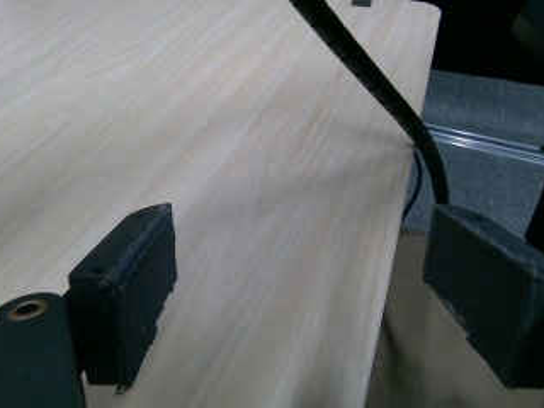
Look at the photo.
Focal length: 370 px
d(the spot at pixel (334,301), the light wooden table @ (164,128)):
161 mm
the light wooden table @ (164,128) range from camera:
245 mm
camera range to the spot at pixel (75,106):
264 mm
